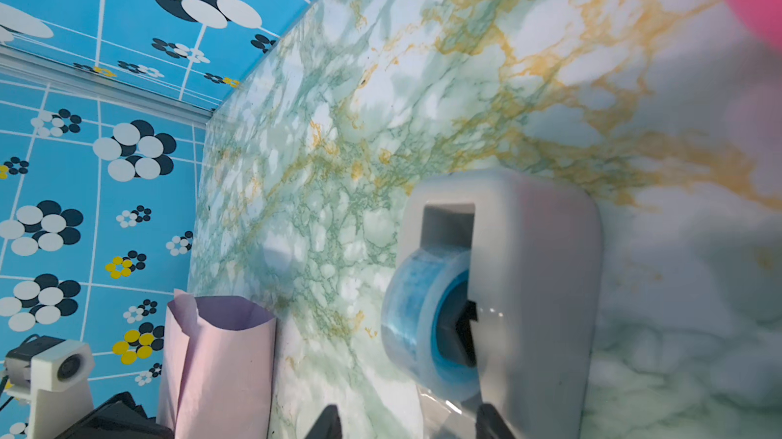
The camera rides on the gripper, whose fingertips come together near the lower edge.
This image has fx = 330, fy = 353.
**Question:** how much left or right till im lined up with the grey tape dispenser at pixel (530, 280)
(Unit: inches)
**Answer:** 1.4 inches to the right

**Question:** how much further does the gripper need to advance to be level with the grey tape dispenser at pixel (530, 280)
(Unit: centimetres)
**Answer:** 1.5 centimetres

